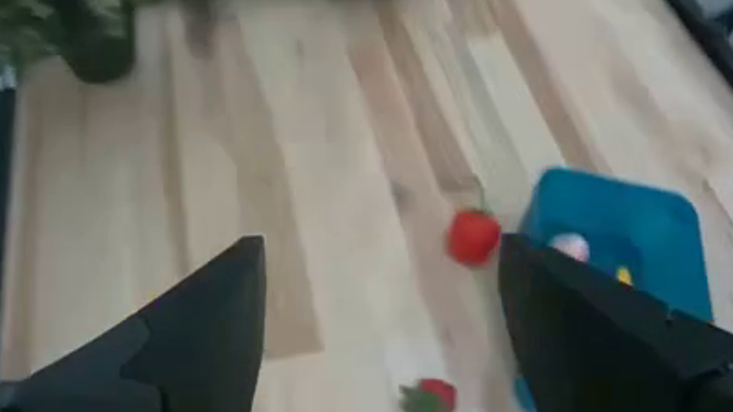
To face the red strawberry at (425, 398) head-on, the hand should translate 56 mm right and 244 mm down.
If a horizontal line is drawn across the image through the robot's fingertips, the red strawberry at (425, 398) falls below it.
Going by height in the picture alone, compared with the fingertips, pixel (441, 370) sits lower.
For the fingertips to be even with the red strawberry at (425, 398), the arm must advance 227 mm.
